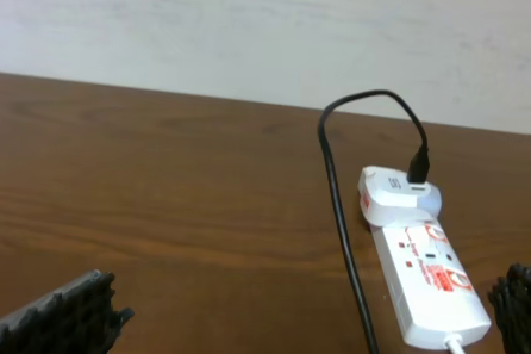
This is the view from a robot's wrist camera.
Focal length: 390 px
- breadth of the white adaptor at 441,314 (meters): 0.064
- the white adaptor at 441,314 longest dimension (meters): 0.155
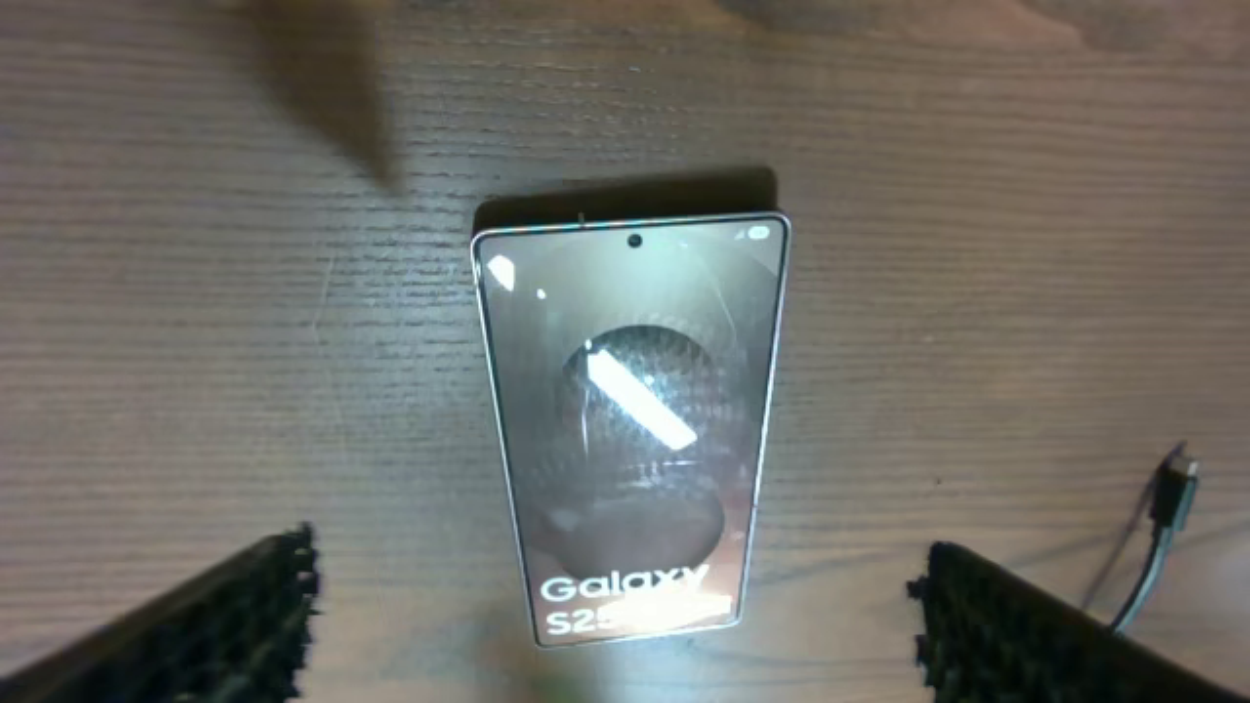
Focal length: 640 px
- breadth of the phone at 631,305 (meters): 0.077
